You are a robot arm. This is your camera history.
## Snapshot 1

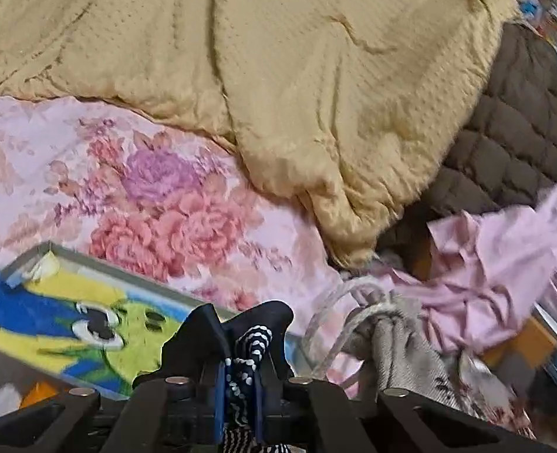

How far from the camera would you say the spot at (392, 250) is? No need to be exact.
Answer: Estimated at 95 cm.
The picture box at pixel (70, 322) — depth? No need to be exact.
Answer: It's about 40 cm away.
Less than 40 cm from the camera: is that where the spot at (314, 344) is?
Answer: No
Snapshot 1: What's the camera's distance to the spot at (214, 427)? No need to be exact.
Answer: 10 cm.
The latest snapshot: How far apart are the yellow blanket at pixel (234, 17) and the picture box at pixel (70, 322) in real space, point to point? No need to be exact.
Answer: It's about 75 cm.
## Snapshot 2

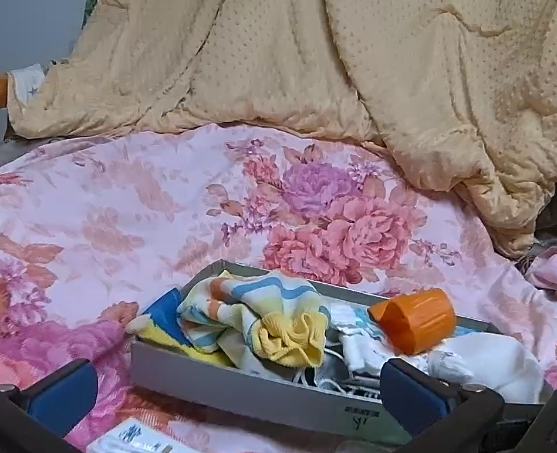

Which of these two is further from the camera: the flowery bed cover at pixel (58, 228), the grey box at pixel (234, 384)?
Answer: That's the flowery bed cover.
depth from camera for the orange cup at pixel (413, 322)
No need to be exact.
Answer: Roughly 32 cm.
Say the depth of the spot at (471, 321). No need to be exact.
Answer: Somewhere near 51 cm.
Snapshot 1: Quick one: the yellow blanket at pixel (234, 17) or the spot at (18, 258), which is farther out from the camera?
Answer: The yellow blanket at pixel (234, 17) is more distant.
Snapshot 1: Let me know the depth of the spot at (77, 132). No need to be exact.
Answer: Close to 65 cm.
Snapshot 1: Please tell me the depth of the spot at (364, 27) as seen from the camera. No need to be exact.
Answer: The depth is 101 cm.
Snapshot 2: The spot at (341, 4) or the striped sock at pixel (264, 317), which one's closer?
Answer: The striped sock at pixel (264, 317) sits closer.
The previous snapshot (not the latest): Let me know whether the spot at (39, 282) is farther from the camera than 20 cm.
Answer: Yes
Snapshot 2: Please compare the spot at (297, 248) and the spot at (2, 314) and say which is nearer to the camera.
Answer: The spot at (2, 314) is closer to the camera.
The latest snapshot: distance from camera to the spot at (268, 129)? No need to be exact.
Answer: It's 78 cm away.
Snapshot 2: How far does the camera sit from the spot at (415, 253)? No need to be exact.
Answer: I'd say 67 cm.
